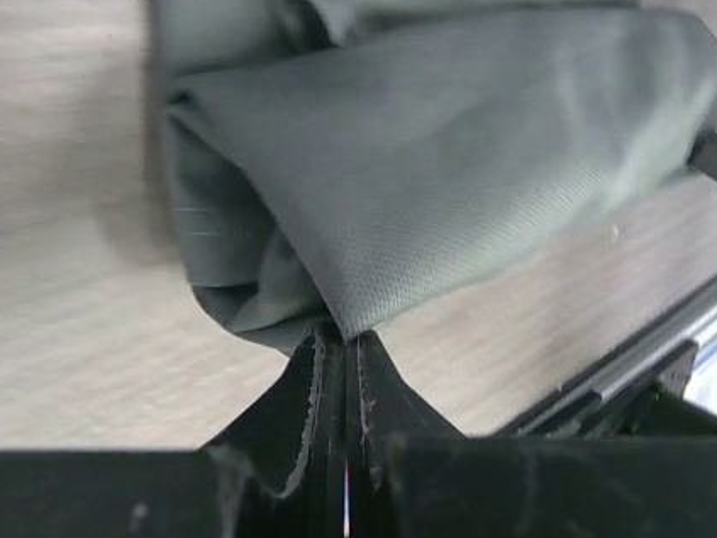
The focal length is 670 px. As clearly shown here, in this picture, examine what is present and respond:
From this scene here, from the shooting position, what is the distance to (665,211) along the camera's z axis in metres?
0.439

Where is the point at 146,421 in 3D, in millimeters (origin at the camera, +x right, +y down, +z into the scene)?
(-65, 46, 203)

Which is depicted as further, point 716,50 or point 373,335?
point 716,50

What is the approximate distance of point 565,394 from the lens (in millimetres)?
431

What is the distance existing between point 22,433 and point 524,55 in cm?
18.8

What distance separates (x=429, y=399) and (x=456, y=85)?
0.549 ft

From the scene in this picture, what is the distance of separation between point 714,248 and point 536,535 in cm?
59.0

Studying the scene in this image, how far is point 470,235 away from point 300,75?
0.061 meters

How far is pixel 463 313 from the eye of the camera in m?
0.308

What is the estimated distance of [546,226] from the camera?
19.3 cm

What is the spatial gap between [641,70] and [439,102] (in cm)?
10.8

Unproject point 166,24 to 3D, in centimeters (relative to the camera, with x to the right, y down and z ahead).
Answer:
(-4.7, -6.0, 16.1)

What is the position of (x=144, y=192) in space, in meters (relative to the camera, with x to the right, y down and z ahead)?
(-0.056, -0.020, 0.174)

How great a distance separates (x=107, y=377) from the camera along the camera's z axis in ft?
0.616

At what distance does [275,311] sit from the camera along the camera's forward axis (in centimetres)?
17.1

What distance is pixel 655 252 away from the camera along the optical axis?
1.493 ft

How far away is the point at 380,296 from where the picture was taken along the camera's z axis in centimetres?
14.9

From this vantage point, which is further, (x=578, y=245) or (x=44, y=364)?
(x=578, y=245)

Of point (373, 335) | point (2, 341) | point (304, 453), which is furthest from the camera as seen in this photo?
point (2, 341)

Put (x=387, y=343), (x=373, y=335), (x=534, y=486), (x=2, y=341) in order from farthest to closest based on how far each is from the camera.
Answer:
1. (x=387, y=343)
2. (x=2, y=341)
3. (x=373, y=335)
4. (x=534, y=486)

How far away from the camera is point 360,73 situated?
181 millimetres

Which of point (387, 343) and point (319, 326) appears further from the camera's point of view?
point (387, 343)

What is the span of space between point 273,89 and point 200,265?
0.052 meters
